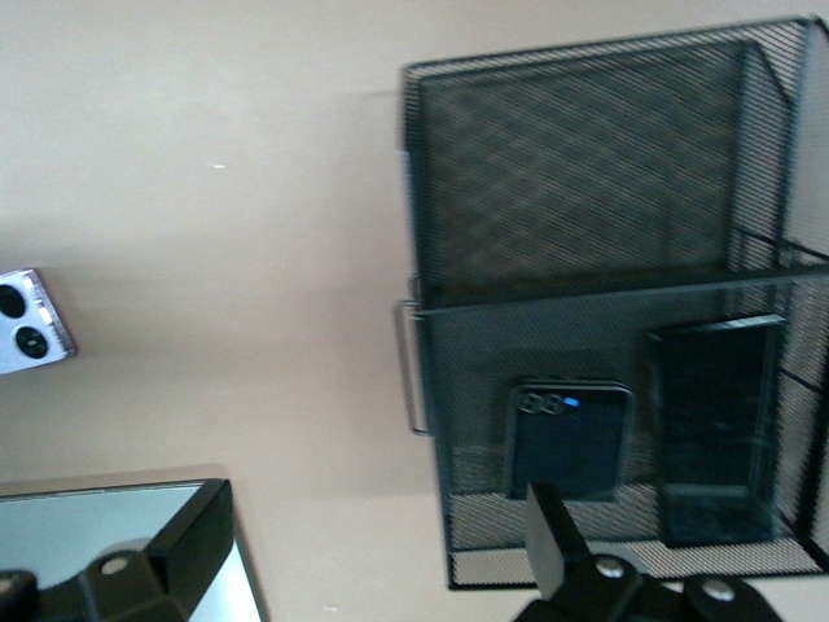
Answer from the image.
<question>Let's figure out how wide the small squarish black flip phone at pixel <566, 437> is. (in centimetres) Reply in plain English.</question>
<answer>It measures about 7.1 cm.</answer>
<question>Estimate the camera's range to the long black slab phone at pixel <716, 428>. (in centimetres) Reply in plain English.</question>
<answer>About 30.1 cm.</answer>
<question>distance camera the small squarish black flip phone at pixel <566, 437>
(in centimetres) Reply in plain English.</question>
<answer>30.7 cm, roughly.</answer>
